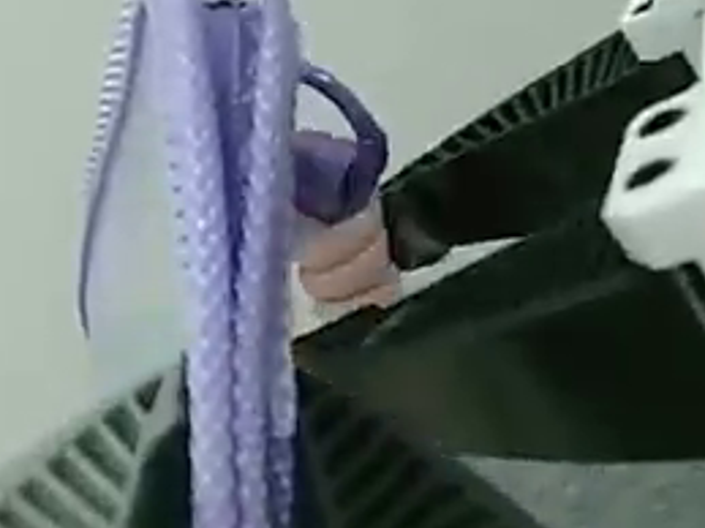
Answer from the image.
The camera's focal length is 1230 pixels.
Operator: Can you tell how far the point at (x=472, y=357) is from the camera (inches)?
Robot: Roughly 5.2 inches.
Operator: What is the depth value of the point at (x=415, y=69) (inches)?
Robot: The point at (x=415, y=69) sits about 25.1 inches away.
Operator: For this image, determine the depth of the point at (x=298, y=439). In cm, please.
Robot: 11.9 centimetres, roughly.
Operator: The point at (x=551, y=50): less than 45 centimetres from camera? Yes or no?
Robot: no
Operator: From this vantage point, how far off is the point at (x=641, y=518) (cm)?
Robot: Roughly 50.4 centimetres from the viewpoint.
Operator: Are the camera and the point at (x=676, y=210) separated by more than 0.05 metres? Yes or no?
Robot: yes
